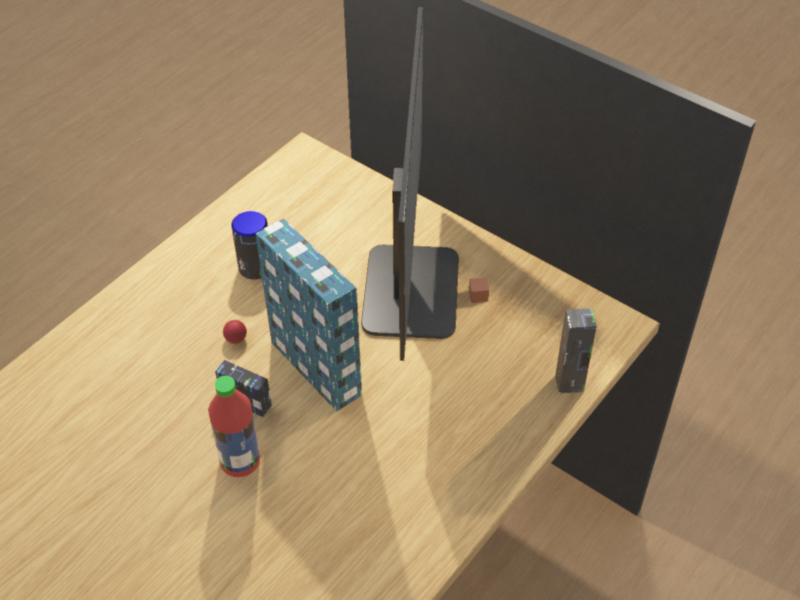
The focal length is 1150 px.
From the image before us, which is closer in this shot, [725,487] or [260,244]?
[260,244]

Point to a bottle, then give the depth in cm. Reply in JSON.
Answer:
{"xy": [233, 429], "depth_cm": 175.2}

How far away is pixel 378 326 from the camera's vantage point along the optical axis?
204.5 centimetres

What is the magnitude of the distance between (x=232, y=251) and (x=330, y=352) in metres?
0.453

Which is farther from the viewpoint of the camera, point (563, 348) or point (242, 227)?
point (242, 227)

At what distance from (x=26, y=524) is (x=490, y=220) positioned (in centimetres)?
114.8

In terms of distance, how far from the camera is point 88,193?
3569mm

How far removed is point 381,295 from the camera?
6.866 ft

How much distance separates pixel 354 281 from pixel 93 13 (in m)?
2.519

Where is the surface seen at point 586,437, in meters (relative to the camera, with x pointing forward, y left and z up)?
(2.739, -0.445, -0.328)

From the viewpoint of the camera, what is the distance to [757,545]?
275.8 centimetres

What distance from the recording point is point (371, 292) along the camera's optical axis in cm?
209.8

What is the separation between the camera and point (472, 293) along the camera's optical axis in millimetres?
2073

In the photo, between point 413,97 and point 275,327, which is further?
point 275,327

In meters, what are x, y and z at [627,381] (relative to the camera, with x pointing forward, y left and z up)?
(2.503, -0.496, -0.178)

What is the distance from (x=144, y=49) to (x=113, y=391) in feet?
7.756

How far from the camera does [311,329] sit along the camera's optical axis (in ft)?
6.023

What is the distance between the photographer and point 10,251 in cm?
340.8
